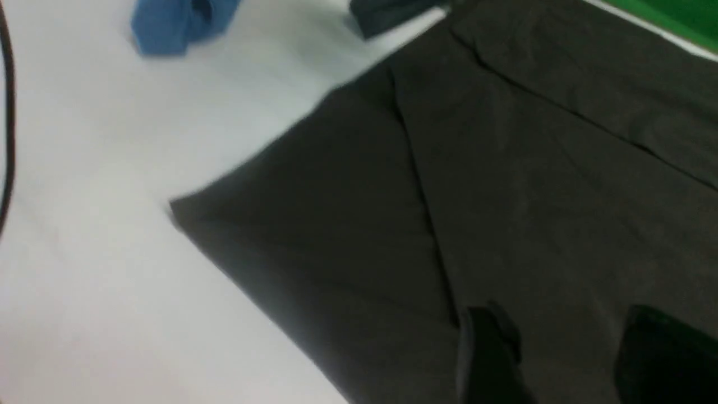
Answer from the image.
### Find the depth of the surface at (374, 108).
Looking through the camera, the surface at (374, 108) is about 521 millimetres away.

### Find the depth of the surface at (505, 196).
Looking through the camera, the surface at (505, 196) is about 457 millimetres away.

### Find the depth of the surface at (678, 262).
Looking through the camera, the surface at (678, 262) is about 414 millimetres away.

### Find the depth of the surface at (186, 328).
Looking through the camera, the surface at (186, 328) is about 410 millimetres away.

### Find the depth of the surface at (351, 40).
Looking through the camera, the surface at (351, 40) is about 579 millimetres away.

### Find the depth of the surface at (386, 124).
Looking through the camera, the surface at (386, 124) is about 510 millimetres away.

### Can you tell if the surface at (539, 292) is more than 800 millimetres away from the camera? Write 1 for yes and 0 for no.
0

